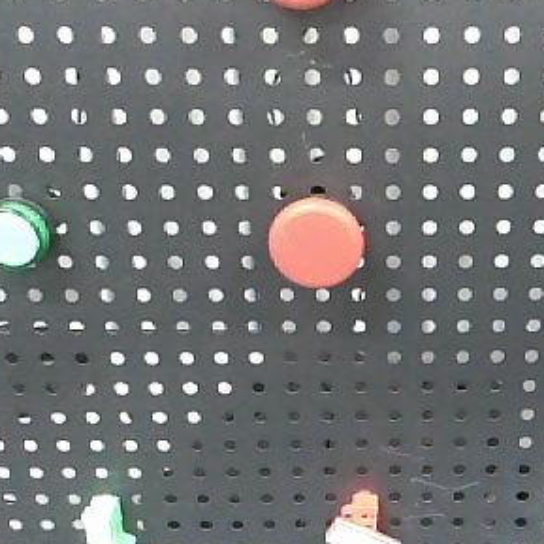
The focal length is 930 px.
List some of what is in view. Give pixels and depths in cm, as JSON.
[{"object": "green round push button", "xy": [14, 234], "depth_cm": 38.6}]
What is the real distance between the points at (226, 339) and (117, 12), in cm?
14.3
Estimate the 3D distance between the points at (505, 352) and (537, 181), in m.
0.08
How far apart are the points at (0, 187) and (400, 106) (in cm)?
17.2
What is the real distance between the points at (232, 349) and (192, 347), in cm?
1.8
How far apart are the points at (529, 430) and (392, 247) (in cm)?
11.2
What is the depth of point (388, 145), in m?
0.38
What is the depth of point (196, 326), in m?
0.42
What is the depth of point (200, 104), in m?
0.37
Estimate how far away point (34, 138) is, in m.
0.38
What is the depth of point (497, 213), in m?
0.39
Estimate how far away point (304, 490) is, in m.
0.46
